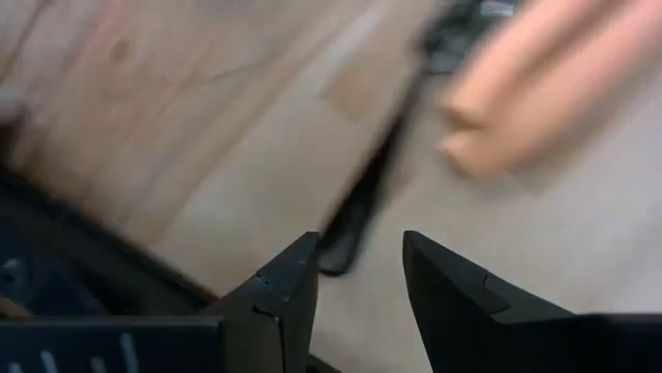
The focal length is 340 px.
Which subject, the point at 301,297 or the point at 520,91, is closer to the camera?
the point at 301,297

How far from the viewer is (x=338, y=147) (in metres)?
0.118

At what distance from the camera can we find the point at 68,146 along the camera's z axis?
110mm

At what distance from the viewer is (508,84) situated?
10.8cm

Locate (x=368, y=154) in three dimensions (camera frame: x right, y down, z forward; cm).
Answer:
(1.3, -1.2, 12.0)

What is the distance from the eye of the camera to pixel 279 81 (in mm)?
111

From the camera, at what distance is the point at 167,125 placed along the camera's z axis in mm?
111

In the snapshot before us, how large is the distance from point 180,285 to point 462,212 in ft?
0.358

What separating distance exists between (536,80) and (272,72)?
0.086 meters

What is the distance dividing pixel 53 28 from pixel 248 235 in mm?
88

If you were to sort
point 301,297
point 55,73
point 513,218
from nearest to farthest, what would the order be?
point 301,297 < point 55,73 < point 513,218

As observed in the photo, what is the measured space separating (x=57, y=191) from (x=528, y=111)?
161mm

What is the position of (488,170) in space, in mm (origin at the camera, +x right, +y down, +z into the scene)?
(56, -7, 121)

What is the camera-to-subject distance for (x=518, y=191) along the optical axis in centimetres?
12.7

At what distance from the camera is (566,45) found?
0.107m

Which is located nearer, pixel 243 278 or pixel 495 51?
pixel 495 51

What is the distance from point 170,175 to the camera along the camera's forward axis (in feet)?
0.379
